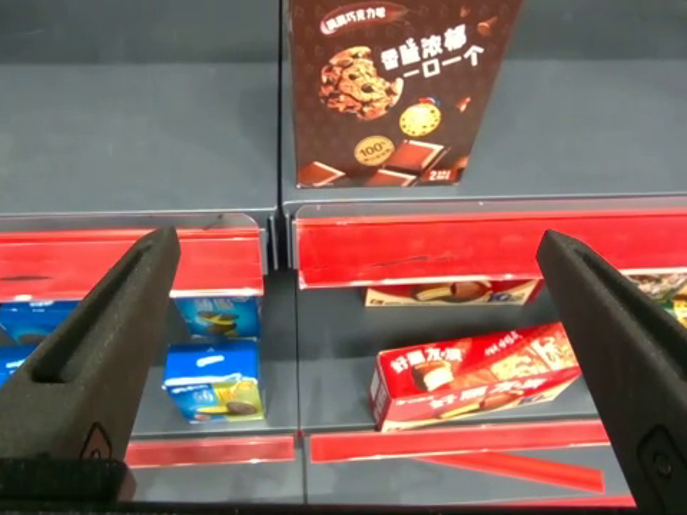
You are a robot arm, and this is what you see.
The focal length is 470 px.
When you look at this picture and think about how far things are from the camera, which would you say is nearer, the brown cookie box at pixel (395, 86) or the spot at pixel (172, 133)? the brown cookie box at pixel (395, 86)
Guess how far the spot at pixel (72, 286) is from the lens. 0.250 m
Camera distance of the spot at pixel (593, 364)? 0.102 m
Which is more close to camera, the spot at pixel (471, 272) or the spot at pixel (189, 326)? the spot at pixel (471, 272)
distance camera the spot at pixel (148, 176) 0.259 m
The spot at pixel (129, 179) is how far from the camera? 0.256 m
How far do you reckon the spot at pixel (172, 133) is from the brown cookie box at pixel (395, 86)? 0.146 m
